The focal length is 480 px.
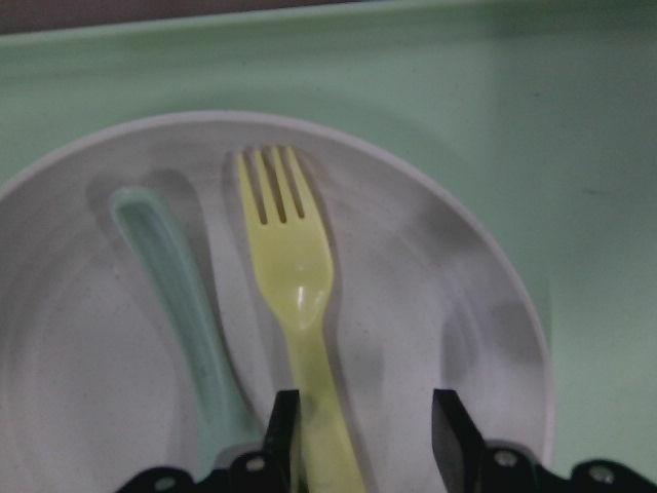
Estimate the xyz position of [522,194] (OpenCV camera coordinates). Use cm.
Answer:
(6.5, -1.8, 16.0)

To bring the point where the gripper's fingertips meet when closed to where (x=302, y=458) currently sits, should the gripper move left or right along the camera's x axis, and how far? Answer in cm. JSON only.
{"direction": "left", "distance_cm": 2.2}

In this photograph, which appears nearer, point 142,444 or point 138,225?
point 138,225

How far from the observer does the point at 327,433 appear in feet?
0.543

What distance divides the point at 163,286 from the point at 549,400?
0.421 feet

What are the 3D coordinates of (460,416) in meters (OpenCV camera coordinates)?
(0.037, 0.048, 0.136)

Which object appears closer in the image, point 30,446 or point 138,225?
point 138,225

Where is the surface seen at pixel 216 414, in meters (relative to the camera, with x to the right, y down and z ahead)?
(-0.040, 0.058, 0.167)

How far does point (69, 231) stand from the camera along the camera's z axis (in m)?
0.149

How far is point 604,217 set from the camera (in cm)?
16.3

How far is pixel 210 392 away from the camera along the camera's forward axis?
6.51 inches

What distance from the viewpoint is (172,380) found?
0.165 m

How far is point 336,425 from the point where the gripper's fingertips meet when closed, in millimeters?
12

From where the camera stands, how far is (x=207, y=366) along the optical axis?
16.3 centimetres

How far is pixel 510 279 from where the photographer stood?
5.48 inches

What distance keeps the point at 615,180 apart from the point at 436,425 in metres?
0.102

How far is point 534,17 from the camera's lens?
14.9cm

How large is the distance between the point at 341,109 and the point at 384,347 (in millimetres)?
82

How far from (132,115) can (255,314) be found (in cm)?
7.5

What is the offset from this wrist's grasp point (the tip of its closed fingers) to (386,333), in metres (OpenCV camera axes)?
(0.007, -0.028, 0.005)

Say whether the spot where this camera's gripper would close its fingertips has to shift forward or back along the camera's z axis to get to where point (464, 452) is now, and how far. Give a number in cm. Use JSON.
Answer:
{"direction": "back", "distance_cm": 4.1}

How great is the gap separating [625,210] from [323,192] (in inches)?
4.11

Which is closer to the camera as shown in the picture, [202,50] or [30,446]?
[202,50]

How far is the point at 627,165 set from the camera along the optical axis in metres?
0.160

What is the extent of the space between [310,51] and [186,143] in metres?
0.048
